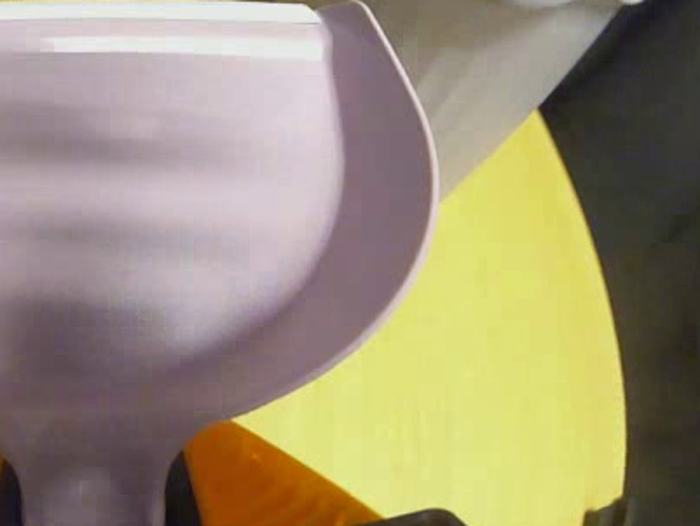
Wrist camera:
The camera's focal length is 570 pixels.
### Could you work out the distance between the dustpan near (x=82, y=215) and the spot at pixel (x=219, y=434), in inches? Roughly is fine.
3

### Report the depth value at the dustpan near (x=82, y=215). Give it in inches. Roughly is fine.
6

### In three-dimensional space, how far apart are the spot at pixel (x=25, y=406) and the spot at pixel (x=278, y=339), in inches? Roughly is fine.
3

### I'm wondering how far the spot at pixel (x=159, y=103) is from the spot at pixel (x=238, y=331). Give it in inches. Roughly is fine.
3

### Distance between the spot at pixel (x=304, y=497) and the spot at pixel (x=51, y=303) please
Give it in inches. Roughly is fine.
4

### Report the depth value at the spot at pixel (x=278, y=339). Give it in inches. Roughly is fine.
6

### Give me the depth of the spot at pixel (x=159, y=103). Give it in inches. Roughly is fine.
6

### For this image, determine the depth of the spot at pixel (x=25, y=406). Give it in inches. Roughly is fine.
5

